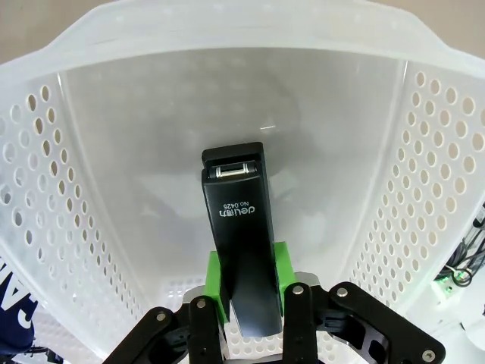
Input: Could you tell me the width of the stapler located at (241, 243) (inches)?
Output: 1.1 inches
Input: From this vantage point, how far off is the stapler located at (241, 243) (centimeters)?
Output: 12.7 centimeters
